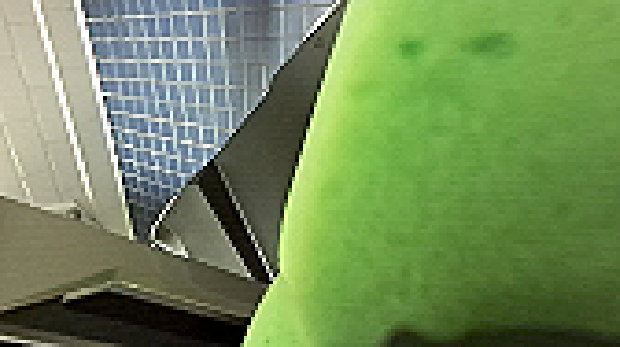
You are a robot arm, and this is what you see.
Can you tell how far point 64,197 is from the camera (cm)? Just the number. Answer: 100.2
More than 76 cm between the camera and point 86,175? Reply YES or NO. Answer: YES
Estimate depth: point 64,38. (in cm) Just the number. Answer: 91.5
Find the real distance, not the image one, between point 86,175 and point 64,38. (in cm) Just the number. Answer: 41.2
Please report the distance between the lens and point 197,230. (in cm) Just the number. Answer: 53.1
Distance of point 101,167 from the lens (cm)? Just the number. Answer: 107.7
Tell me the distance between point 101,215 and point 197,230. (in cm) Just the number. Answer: 78.2
